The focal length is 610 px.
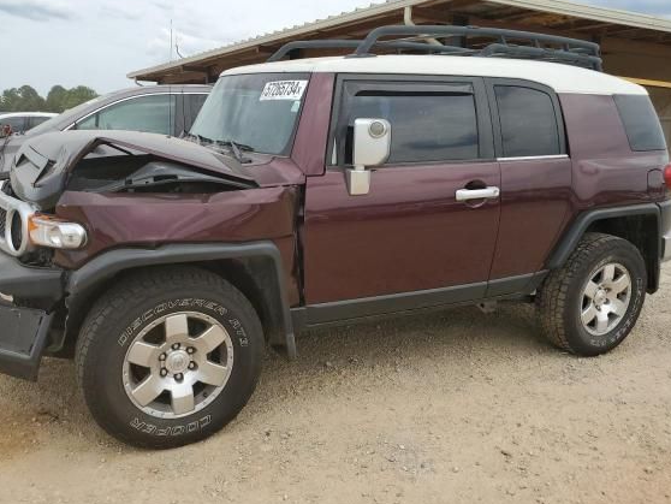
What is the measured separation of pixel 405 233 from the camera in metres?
3.43

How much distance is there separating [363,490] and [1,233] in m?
2.21

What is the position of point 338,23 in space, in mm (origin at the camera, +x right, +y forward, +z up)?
(49, 10345, 3863)

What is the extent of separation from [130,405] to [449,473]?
5.01 ft

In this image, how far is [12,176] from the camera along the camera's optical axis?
3353 mm

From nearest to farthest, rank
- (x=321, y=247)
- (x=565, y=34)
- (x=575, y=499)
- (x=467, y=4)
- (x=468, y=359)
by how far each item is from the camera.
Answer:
(x=575, y=499) < (x=321, y=247) < (x=468, y=359) < (x=467, y=4) < (x=565, y=34)

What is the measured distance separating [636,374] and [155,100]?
513cm

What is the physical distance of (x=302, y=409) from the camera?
3454mm

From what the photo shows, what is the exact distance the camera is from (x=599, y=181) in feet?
13.4

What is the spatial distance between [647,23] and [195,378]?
11348mm

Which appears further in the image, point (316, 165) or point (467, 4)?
point (467, 4)

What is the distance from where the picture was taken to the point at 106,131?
3.14m

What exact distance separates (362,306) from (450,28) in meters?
1.85

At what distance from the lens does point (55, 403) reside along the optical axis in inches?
133

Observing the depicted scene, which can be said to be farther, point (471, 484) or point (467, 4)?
point (467, 4)

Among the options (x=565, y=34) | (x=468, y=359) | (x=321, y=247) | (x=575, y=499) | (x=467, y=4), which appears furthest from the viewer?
(x=565, y=34)

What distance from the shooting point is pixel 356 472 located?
287 centimetres

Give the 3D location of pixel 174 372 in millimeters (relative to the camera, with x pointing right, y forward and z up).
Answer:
(-777, 2944, -582)

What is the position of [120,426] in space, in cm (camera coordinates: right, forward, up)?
(-100, 283, -81)

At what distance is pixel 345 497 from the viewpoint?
2691 mm

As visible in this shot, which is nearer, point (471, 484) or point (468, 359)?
point (471, 484)

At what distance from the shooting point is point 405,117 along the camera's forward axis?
3467 mm

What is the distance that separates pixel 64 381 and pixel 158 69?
57.0 feet
